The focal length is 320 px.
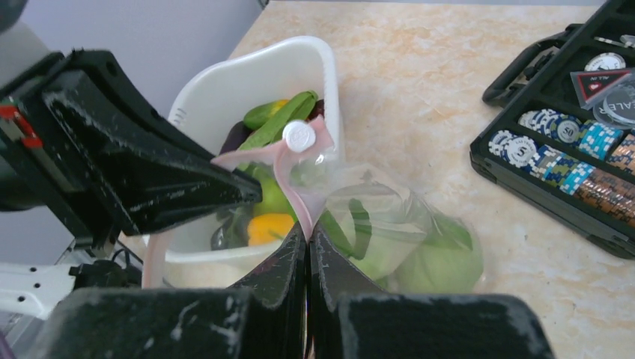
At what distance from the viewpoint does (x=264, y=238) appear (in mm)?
446

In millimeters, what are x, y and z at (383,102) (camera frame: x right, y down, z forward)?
(116, -140, 569)

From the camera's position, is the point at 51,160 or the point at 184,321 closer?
the point at 184,321

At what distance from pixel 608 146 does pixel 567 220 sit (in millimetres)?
88

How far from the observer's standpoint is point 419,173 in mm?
483

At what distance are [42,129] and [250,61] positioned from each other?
44.0 centimetres

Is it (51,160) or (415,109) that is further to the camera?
(415,109)

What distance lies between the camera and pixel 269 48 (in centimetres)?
52.3

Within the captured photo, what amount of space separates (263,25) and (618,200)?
31.20 inches

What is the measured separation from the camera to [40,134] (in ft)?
0.444

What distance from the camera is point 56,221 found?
0.685 metres

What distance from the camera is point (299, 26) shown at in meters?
0.770

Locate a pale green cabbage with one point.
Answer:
(443, 264)

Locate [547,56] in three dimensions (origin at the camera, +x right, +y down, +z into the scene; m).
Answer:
(0.310, -0.170, 0.433)

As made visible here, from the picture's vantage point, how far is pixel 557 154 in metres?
0.358

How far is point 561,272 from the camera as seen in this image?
363mm

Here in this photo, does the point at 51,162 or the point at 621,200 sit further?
the point at 621,200

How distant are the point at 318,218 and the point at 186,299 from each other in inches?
4.14
